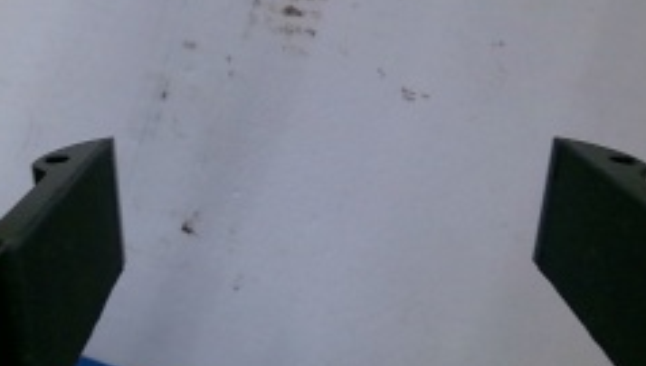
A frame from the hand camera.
Query: Based on this photo, what's the distance between point (590, 126) and point (150, 307) (cm)? Number only.
Result: 26.6
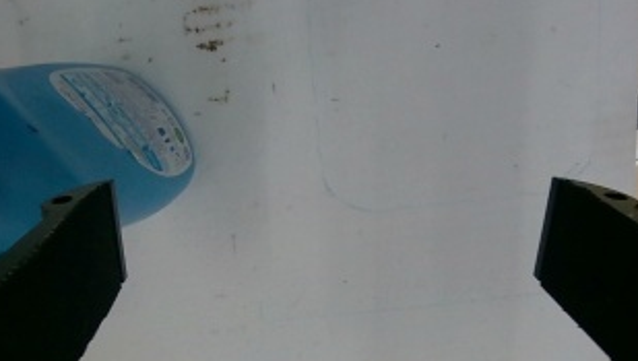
Query: Based on this photo, what's the distance between point (455, 331) and point (636, 67) (cm)? Number only.
Result: 20.6
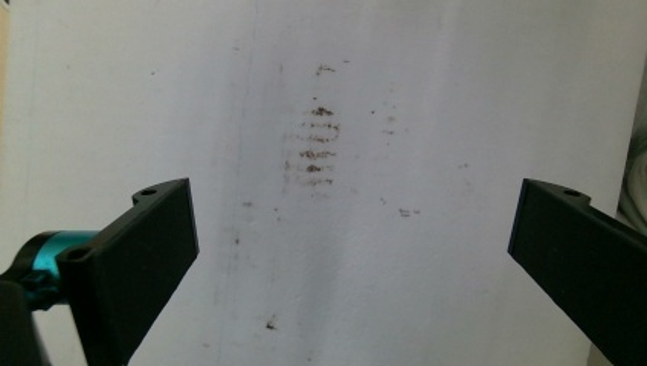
Query: Based on this photo, what's the distance between point (167, 93) and point (551, 154) (cm)? Number only.
Result: 30.9
